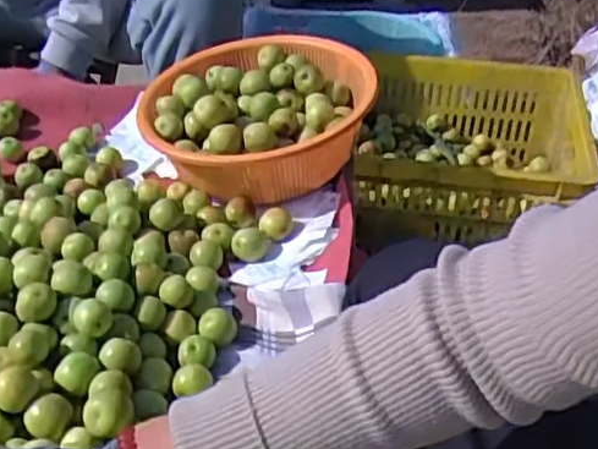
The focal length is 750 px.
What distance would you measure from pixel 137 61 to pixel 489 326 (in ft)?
3.783

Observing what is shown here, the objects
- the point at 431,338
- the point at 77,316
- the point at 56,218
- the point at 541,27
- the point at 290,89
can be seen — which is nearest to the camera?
the point at 431,338

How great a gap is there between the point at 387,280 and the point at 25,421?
320mm

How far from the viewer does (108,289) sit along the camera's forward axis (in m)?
0.639

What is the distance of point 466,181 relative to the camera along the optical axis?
3.529 feet

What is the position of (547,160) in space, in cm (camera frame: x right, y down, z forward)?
(45.2, -11.6, 137.2)

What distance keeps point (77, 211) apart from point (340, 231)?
300 mm

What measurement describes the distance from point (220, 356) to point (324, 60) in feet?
1.334

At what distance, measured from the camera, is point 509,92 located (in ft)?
4.349

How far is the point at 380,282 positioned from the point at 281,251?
13.7 cm

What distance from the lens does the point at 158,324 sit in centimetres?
65.0

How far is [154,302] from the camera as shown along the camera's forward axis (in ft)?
2.141

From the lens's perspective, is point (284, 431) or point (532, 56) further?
point (532, 56)

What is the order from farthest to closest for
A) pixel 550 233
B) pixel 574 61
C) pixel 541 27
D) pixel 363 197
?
pixel 541 27 → pixel 574 61 → pixel 363 197 → pixel 550 233

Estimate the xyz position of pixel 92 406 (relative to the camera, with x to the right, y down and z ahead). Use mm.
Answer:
(-152, 134, 546)

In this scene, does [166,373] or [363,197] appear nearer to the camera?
[166,373]

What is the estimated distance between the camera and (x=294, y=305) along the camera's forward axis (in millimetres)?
670

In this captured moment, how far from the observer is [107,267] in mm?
664

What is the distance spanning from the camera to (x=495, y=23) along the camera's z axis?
7.150 ft

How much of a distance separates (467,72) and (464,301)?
1039 millimetres

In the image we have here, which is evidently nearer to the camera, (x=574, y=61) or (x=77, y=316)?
(x=77, y=316)

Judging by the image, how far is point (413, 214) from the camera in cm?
116.0

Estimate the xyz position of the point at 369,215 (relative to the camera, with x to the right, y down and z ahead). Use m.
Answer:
(0.112, -0.014, 1.181)
